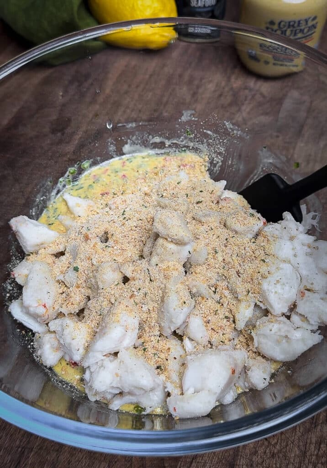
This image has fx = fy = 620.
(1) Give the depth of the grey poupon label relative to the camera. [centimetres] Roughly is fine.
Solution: about 55 centimeters
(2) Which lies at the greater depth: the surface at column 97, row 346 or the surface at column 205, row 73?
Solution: the surface at column 205, row 73
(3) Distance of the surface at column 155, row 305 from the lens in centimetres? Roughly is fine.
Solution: about 43 centimeters
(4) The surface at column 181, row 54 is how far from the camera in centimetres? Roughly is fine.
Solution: about 54 centimeters
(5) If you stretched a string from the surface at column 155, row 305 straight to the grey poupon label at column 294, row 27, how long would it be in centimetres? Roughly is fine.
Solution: about 28 centimeters
